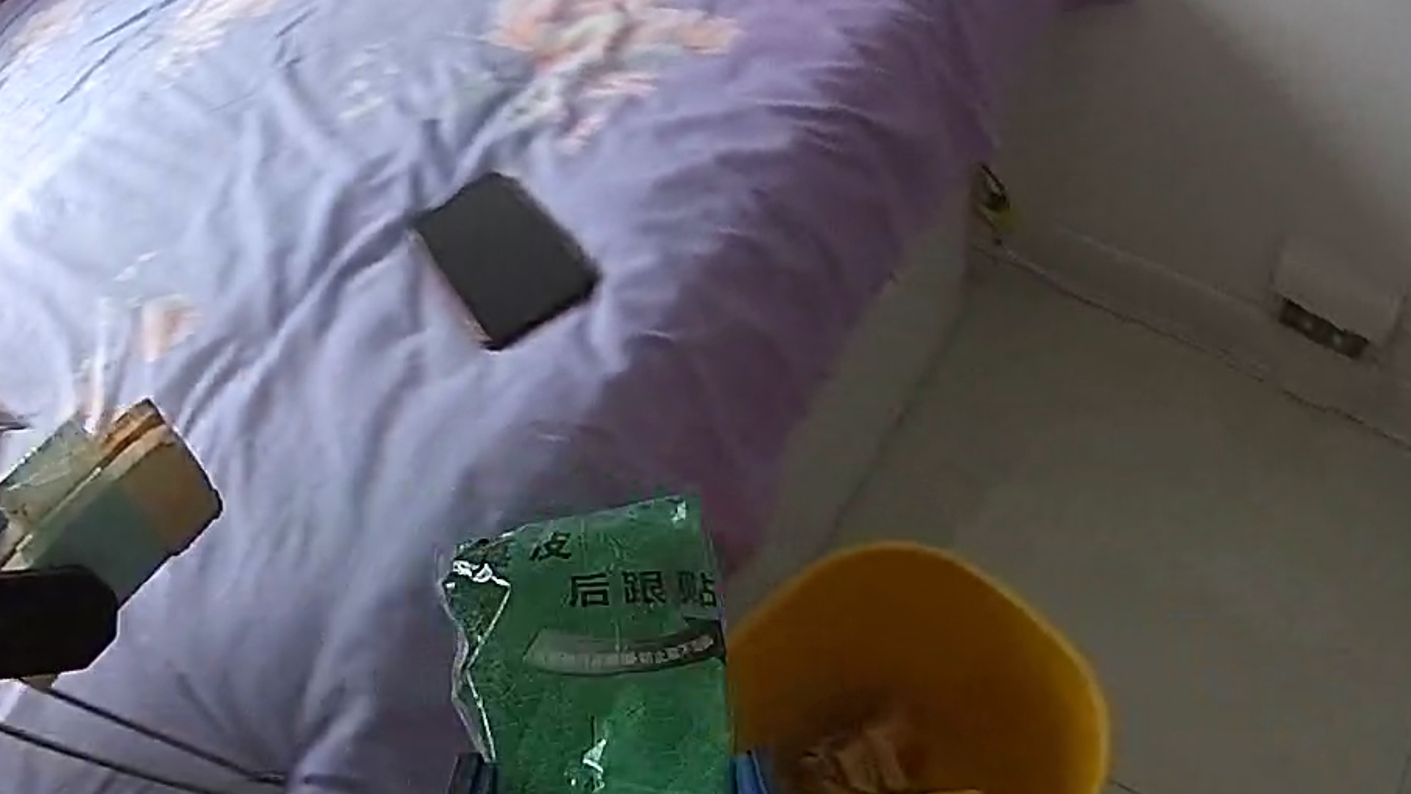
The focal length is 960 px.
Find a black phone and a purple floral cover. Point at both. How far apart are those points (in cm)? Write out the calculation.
Black phone: at (505, 256), depth ≈ 55.2 cm
Purple floral cover: at (396, 133), depth ≈ 67.2 cm
Difference across the image ≈ 17.5 cm
Depth difference = 67.2 - 55.2 = 12.0 cm
Straight-line distance = sqrt(difference across the image^2 + depth difference^2) = sqrt(17.5^2 + 12.0^2) = 21.2 cm
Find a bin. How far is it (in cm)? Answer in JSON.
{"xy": [1048, 740], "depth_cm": 51.8}
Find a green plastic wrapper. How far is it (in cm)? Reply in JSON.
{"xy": [606, 727], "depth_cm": 12.4}
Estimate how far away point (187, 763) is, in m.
0.443
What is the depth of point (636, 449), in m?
0.484
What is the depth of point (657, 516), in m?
0.141
